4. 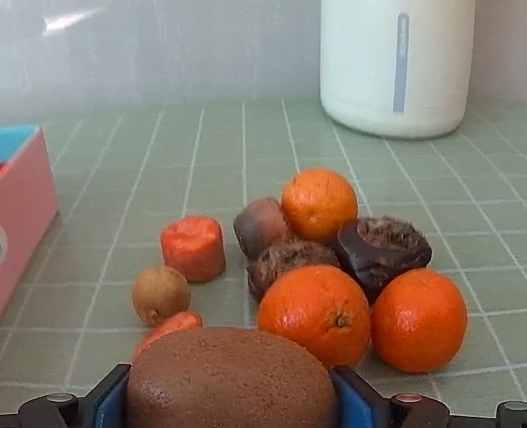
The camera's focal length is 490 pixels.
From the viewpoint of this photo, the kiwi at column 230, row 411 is 11.4 cm away.
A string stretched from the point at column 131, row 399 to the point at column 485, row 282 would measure 19.0 cm.
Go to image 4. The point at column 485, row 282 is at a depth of 23.6 cm.
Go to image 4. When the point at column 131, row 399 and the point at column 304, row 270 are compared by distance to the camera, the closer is the point at column 131, row 399.
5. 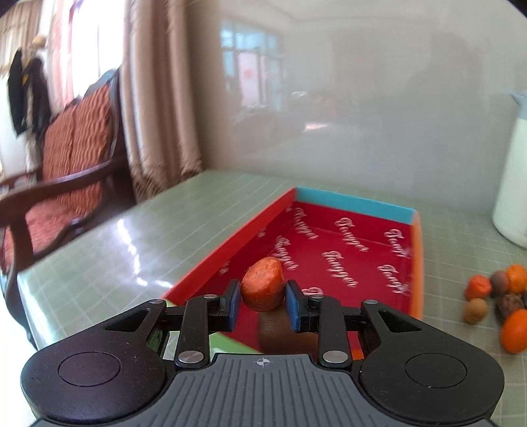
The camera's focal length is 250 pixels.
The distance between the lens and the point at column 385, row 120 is 41.5 cm.
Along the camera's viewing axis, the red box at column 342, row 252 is 28.9 cm out.
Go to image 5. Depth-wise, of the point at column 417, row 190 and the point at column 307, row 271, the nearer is the point at column 307, row 271.
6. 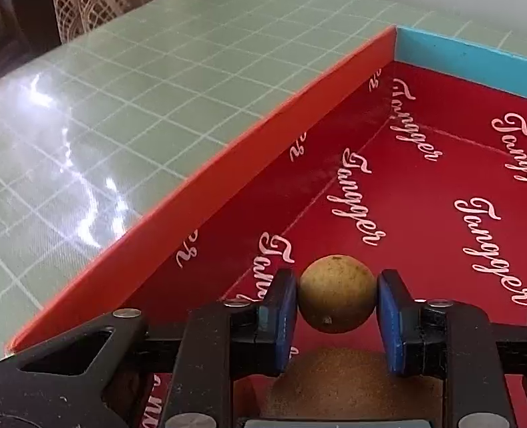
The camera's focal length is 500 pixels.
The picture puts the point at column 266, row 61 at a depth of 35.6 cm.
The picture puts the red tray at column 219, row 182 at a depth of 17.8 cm.
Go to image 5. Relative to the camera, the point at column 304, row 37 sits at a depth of 41.0 cm.
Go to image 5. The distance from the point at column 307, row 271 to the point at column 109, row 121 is 78.3 cm.
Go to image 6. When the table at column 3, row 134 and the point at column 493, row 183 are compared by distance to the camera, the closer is the point at column 493, row 183.
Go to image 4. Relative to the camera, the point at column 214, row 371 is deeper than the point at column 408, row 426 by 3.5 cm.
